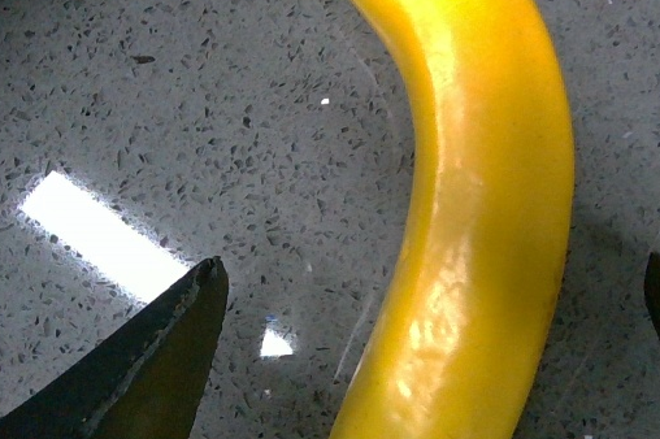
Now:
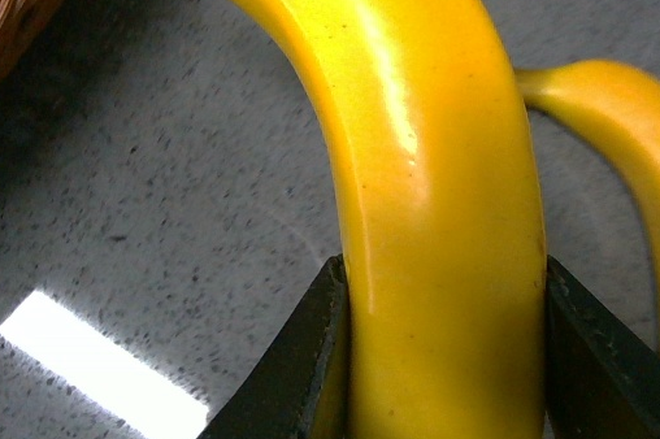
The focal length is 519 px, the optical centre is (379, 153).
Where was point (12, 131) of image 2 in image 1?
out of view
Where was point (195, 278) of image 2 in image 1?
[248, 120]
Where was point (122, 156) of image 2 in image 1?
out of view
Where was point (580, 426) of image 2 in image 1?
on the gripper
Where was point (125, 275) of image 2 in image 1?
[153, 109]
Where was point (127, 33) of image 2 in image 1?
out of view
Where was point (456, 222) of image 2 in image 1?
moved
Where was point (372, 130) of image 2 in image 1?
moved
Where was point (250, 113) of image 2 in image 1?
out of view
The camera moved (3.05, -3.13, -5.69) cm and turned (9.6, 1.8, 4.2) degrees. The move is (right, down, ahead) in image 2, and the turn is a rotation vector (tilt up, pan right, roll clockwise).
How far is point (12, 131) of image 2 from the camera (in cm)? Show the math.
Match in image 1: out of view, so can't triangulate
Depth by eye ≈ 21.5 cm
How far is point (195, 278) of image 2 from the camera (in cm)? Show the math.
Match in image 1: (248, 120)
Lens distortion: small
With the camera's turn undone = (248, 120) rotated by (-9.6, -1.8, -4.2) degrees = (231, 218)
Parallax in y = 218 - 278 = -60 px
Pixels from centre = 218 - 153 = 65 px
Depth = (focal length · move down - pixels from centre · move ahead) / parallax = (519 · (-3.13) - 65 · (-5.69)) / (-60) = (-1624.47 - (-369.85)) / (-60) = -1254.62 / (-60) = 20.9 cm
